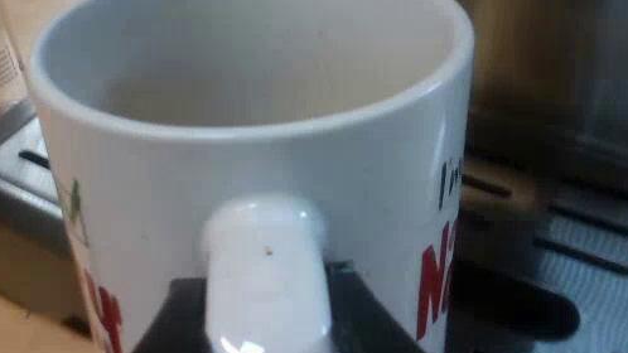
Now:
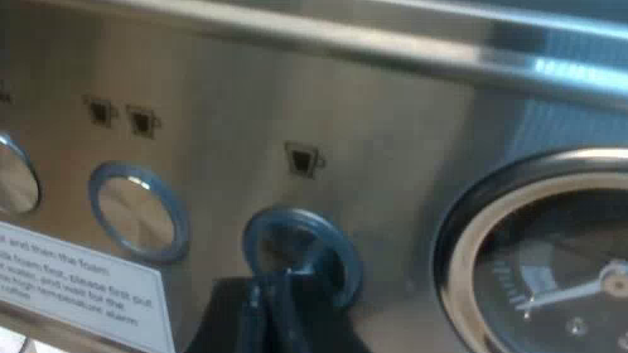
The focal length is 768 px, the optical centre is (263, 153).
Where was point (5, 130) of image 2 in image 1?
out of view
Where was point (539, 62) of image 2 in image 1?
out of view
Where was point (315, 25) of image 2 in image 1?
out of view
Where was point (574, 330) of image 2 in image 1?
out of view
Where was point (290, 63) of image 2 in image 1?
out of view
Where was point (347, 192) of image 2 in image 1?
out of view
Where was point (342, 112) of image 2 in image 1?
out of view
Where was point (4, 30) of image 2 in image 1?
out of view
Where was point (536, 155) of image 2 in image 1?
out of view
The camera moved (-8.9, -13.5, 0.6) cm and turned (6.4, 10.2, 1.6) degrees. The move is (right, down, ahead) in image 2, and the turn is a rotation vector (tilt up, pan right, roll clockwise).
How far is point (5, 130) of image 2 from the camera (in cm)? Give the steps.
In image 1: out of view, so can't triangulate
Depth by eye ≈ 13.5 cm
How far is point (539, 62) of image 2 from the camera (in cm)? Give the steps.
In image 1: out of view, so can't triangulate
Depth by eye ≈ 8.8 cm
